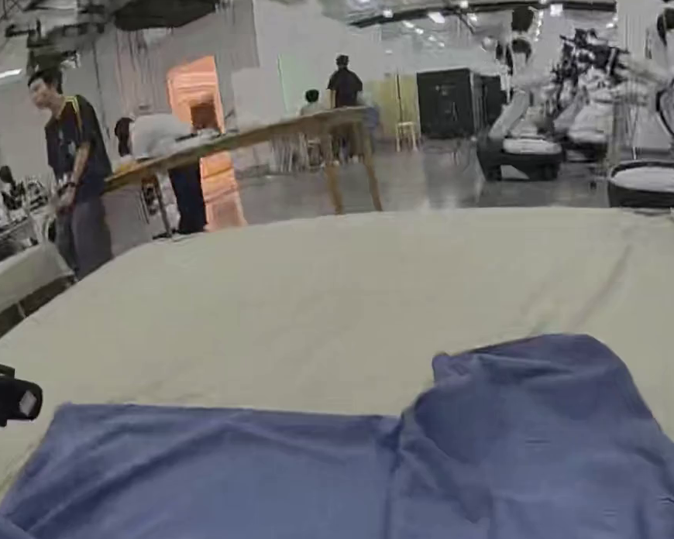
**Question:** Which one is deeper in the image, the spot at pixel column 462, row 448 or the spot at pixel column 650, row 165?
Options: the spot at pixel column 650, row 165 | the spot at pixel column 462, row 448
**Answer:** the spot at pixel column 650, row 165

**Question:** the camera and the spot at pixel column 348, row 325 less than 80 cm apart?
Options: No | Yes
**Answer:** Yes

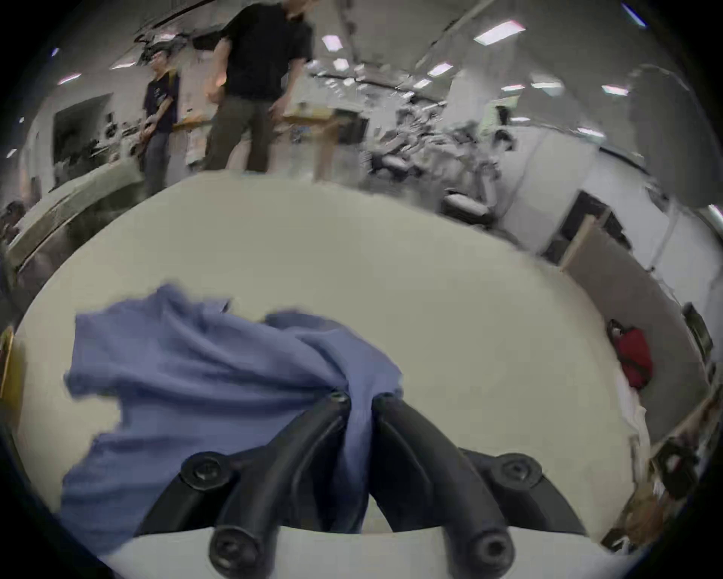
**Question:** Which one is deeper in the image, the spot at pixel column 438, row 332 or the spot at pixel column 463, row 130?
Options: the spot at pixel column 438, row 332 | the spot at pixel column 463, row 130
**Answer:** the spot at pixel column 463, row 130

**Question:** the camera and the spot at pixel column 304, row 247 less than 20 cm apart?
Options: Yes | No
**Answer:** No

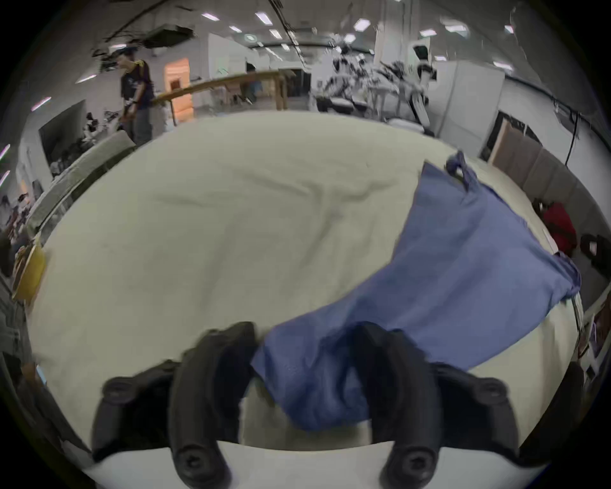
**Question:** Which one is deeper in the image, the spot at pixel column 279, row 193 or the spot at pixel column 218, row 119?
Options: the spot at pixel column 279, row 193 | the spot at pixel column 218, row 119
**Answer:** the spot at pixel column 218, row 119

**Question:** the camera and the spot at pixel column 345, row 109 less than 620 cm apart?
Options: No | Yes
**Answer:** Yes

